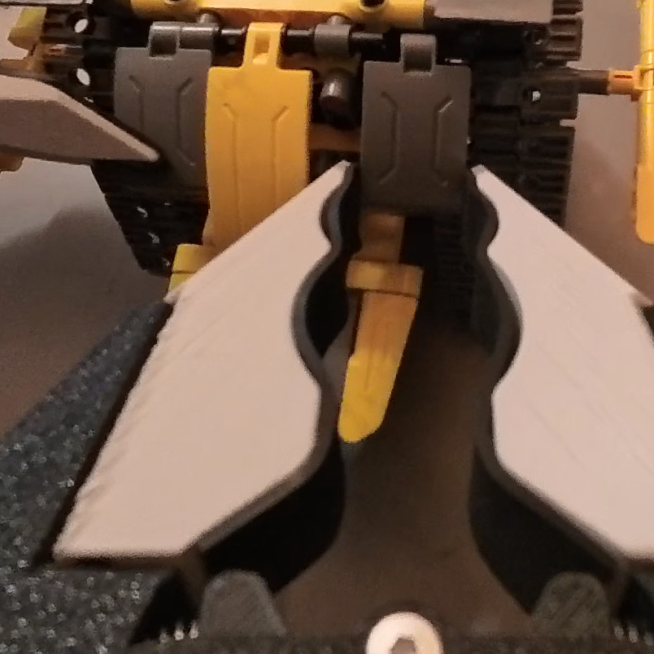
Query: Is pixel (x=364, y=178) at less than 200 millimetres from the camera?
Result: Yes.
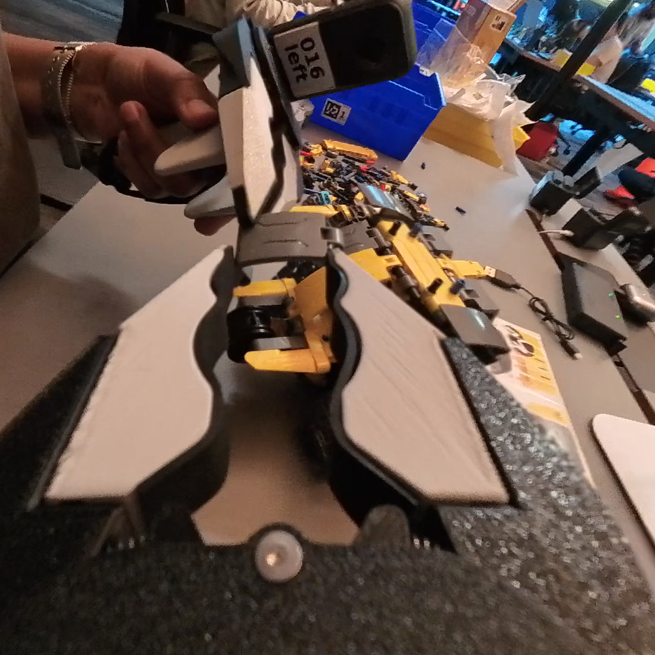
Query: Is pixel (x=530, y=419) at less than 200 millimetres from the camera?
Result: Yes.
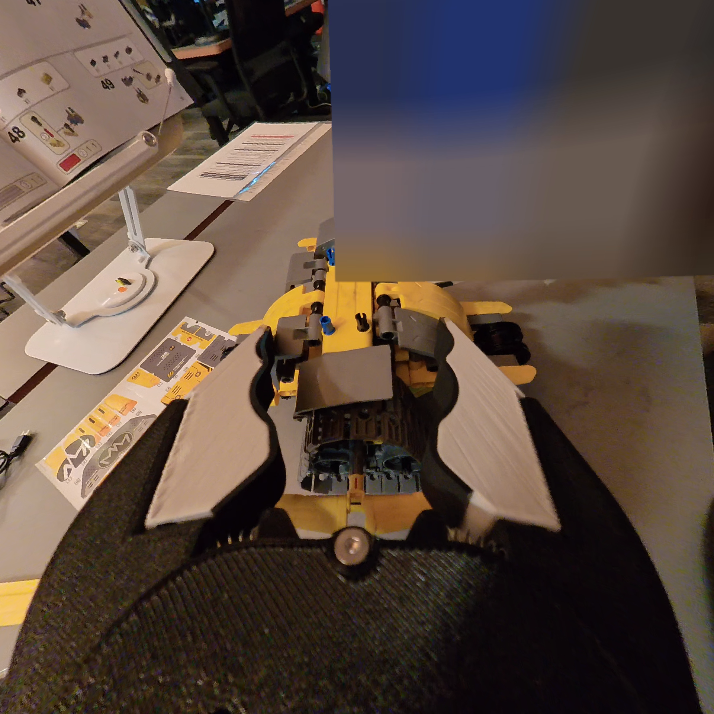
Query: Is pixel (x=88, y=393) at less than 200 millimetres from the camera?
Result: No.
